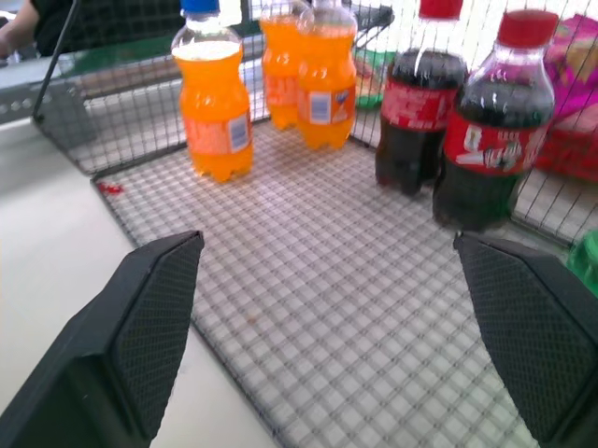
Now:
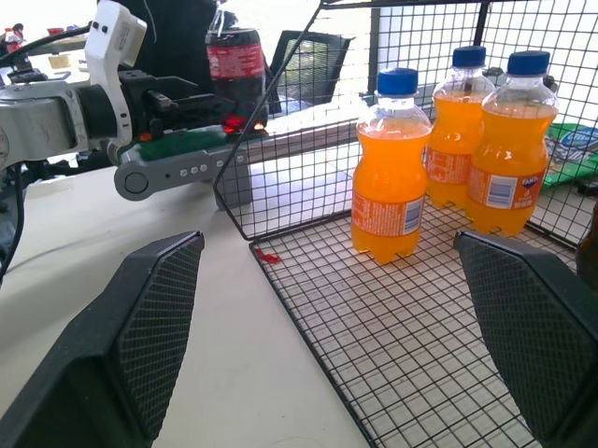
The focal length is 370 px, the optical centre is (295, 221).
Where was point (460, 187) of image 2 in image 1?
[293, 108]
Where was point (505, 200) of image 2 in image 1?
[324, 115]
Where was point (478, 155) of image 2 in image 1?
[300, 75]
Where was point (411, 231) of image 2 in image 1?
[240, 148]
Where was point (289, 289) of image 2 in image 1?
[131, 217]
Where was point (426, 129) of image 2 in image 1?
[235, 47]
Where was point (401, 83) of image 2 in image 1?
[202, 1]
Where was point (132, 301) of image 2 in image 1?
on the gripper
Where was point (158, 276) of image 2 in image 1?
on the gripper
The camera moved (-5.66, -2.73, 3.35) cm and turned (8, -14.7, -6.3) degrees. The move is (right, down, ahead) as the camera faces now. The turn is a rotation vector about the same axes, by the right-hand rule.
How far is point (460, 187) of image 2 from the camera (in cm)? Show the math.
Same point in image 1: (293, 108)
Lens distortion: small
Corrected for the turn = (293, 108) rotated by (-8, 14.7, 6.3) degrees = (398, 165)
Shift in x = 398 - 460 = -62 px
Pixels from centre = 398 - 295 = 103 px
Depth = (focal length × move right - pixels from centre × move ahead) / shift = (370 × (-5.66) - 103 × 3.35) / (-62) = (-2094.2 - 345.05) / (-62) = -2439.25 / (-62) = 39.3 cm
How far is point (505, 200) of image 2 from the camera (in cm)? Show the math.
Same point in image 1: (324, 115)
Lens distortion: small
Corrected for the turn = (324, 115) rotated by (-8, 14.7, 6.3) degrees = (431, 174)
Shift in x = 431 - 505 = -74 px
Pixels from centre = 431 - 295 = 136 px
Depth = (focal length × move right - pixels from centre × move ahead) / shift = (370 × (-5.66) - 136 × 3.35) / (-74) = (-2094.2 - 455.6) / (-74) = -2549.8 / (-74) = 34.5 cm
